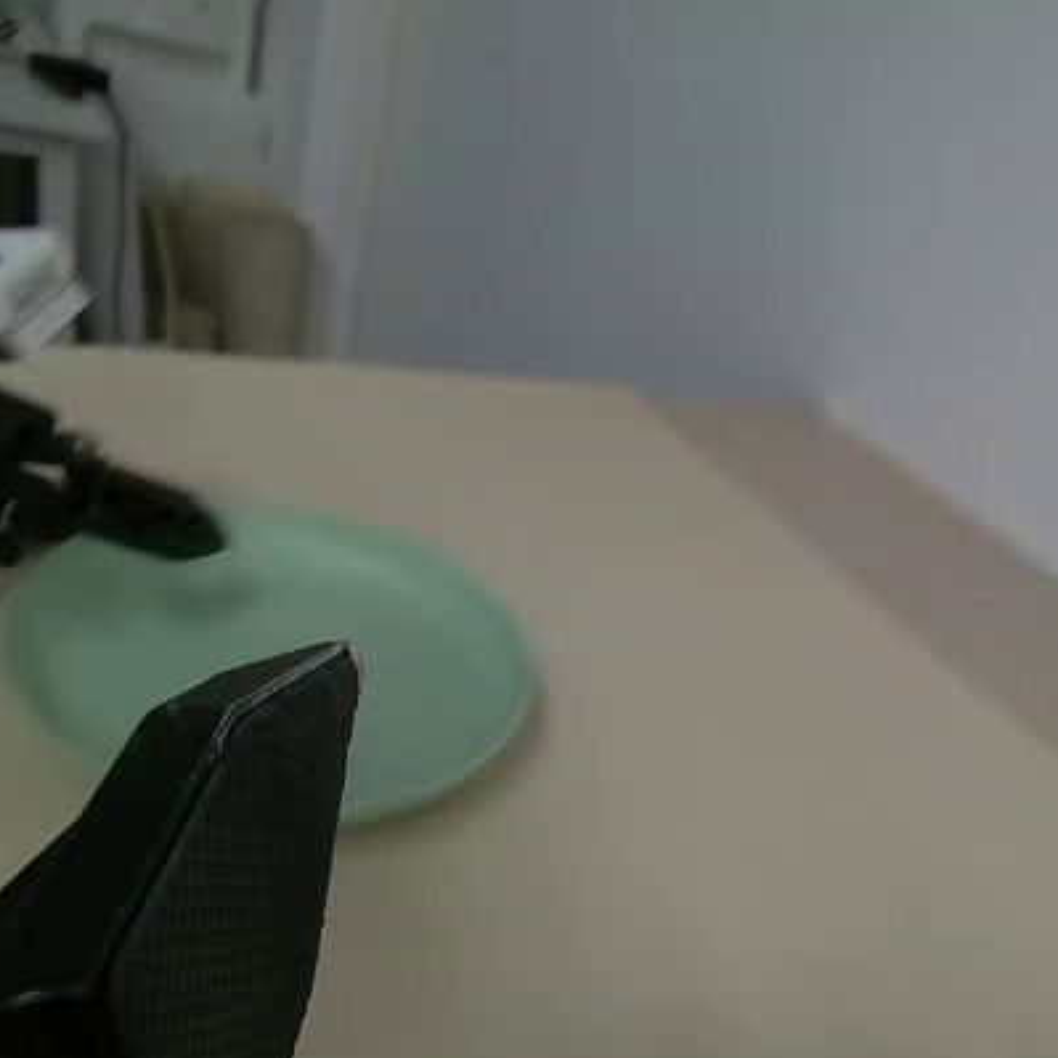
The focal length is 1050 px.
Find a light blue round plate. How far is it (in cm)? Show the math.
Position in the image: (107, 629)
Opposite edges: (4, 600), (526, 710)
Size in the image = √((526 − 4)² + (710 − 600)²) = 533 px
True size ≈ 19.7 cm
Distance from the camera = focal length × true size ÷ size in the image = 1050 × 19.7 ÷ 533 = 38.8 cm
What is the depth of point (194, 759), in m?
0.070
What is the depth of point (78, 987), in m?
0.056
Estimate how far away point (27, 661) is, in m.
0.364
